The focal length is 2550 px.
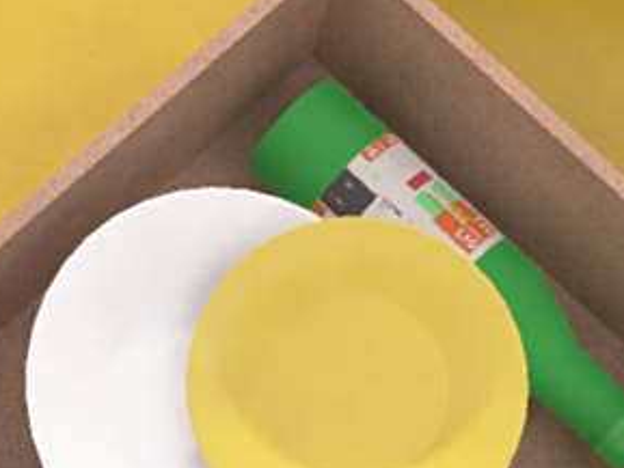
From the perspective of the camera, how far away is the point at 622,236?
119.8 centimetres

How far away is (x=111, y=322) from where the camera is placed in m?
1.129

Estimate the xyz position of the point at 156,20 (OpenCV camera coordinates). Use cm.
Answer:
(-8.0, -11.0, 130.9)

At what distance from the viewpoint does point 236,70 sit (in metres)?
1.215

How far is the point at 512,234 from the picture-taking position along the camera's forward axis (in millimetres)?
1280

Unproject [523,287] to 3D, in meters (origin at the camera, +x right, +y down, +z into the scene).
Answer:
(0.099, 0.025, 1.213)

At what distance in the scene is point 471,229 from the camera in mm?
1222

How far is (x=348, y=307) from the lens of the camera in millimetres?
1148

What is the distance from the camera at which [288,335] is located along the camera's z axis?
114.5cm

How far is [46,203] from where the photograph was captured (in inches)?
44.61
